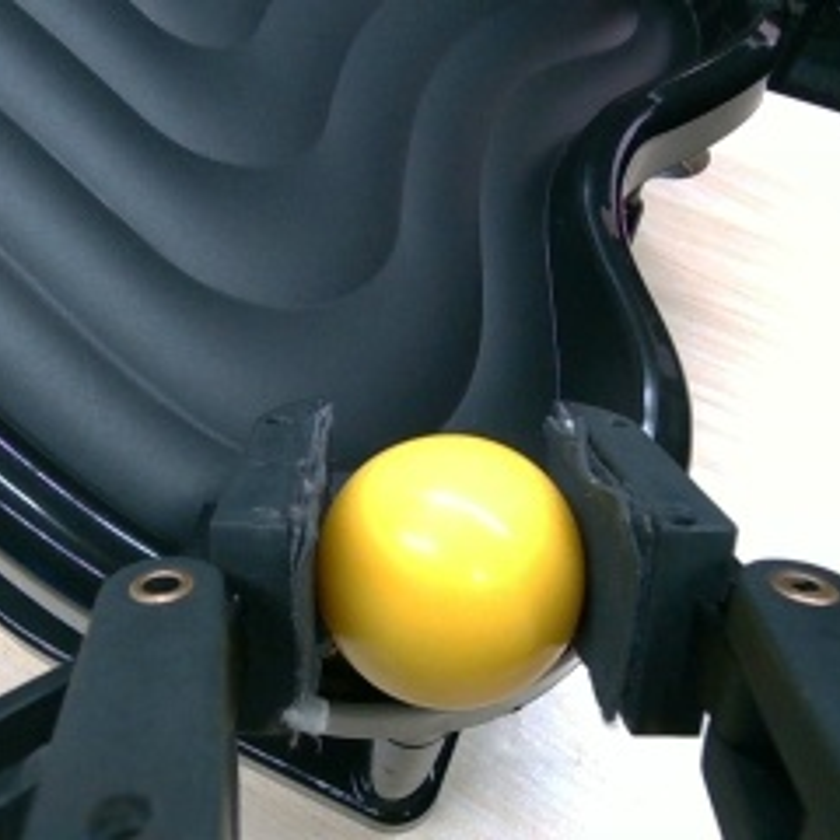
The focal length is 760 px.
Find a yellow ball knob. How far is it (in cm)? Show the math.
Position in the image: (449, 568)
Opposite edges: (451, 435), (451, 708)
Size in the image = 708 - 435 = 273 px
True size ≈ 3.1 cm
Distance = focal length * true size / size in the image = 760 * 3.1 / 273 = 8.6 cm
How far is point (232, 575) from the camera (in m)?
0.075
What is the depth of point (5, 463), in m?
0.089
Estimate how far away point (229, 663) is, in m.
0.062
